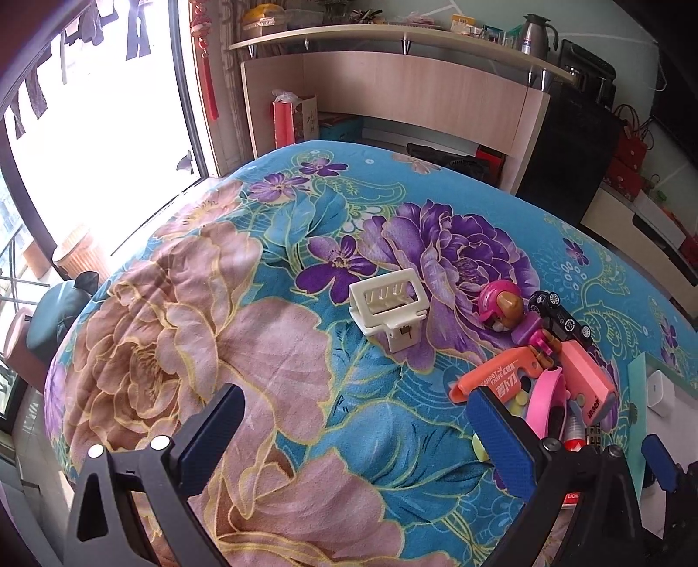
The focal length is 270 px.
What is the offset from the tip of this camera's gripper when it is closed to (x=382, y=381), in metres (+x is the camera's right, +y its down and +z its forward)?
(0.019, 0.014, 0.041)

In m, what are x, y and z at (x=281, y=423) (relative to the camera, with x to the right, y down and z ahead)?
(-0.045, 0.072, 0.150)

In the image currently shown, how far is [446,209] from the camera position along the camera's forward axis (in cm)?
29.0

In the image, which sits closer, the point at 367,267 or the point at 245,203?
the point at 367,267

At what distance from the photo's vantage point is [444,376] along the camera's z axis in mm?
175

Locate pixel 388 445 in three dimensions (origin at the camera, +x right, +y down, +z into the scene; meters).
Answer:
(0.020, 0.083, 0.146)

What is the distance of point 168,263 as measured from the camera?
0.681 ft

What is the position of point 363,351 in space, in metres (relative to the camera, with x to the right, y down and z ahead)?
(0.006, 0.030, 0.185)

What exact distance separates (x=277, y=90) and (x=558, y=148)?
1309 millimetres

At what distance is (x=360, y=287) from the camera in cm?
18.3

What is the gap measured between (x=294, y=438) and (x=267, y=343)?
69 mm

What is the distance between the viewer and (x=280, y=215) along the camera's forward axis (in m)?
0.264

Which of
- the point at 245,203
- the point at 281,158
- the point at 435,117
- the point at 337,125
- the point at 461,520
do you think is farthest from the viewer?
the point at 337,125

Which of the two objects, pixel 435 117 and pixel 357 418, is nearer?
pixel 357 418

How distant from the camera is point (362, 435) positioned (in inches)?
5.84

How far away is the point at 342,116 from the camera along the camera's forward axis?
124.0cm

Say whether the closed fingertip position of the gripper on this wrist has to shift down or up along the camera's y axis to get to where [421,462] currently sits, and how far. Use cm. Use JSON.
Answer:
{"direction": "down", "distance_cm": 5.9}

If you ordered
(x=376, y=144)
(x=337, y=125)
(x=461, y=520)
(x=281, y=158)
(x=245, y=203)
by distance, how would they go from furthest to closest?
1. (x=376, y=144)
2. (x=337, y=125)
3. (x=281, y=158)
4. (x=245, y=203)
5. (x=461, y=520)

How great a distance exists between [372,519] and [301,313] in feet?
0.497

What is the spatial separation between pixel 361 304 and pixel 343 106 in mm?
1512

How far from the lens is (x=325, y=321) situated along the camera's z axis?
0.197 metres

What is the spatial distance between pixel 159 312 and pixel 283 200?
0.182 metres

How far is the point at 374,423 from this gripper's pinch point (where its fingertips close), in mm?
45

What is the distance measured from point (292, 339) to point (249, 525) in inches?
5.21

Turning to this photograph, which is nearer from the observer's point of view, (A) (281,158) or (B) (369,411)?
(B) (369,411)

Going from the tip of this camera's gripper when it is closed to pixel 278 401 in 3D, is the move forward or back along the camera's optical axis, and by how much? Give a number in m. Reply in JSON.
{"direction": "forward", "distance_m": 0.027}

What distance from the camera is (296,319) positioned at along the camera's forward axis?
0.197m
